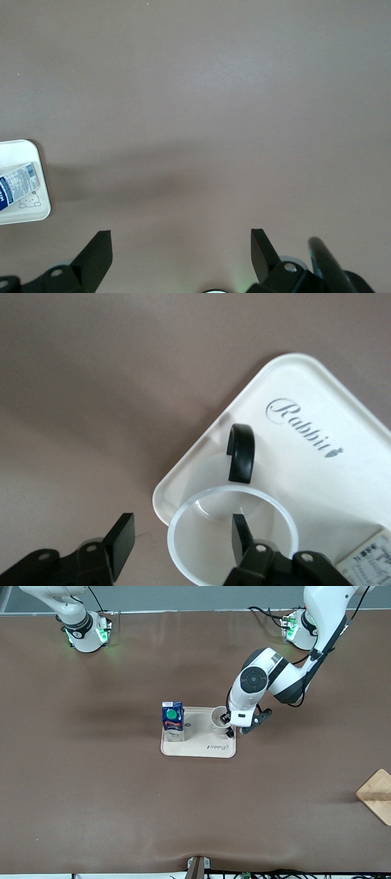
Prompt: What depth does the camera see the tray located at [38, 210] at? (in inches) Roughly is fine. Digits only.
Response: 25

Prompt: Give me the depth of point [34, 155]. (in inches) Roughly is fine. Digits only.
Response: 24

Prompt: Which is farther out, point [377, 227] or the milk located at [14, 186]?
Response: point [377, 227]

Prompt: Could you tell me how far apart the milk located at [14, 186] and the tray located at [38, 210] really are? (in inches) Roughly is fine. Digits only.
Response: 5

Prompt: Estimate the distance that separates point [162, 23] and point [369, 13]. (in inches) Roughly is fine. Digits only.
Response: 19

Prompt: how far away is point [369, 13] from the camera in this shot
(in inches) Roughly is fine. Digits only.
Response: 22

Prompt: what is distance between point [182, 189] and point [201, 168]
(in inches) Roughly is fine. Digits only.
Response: 3

